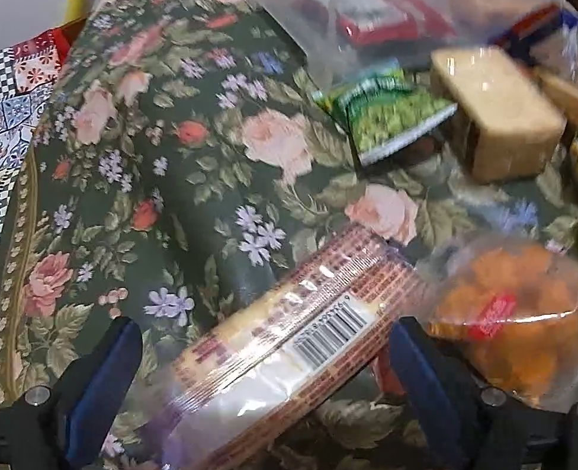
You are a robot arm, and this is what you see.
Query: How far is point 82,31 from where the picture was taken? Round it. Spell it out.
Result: thirty-seven centimetres
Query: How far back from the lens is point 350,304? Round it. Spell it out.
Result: thirteen centimetres
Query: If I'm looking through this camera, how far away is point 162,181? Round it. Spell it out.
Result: nineteen centimetres
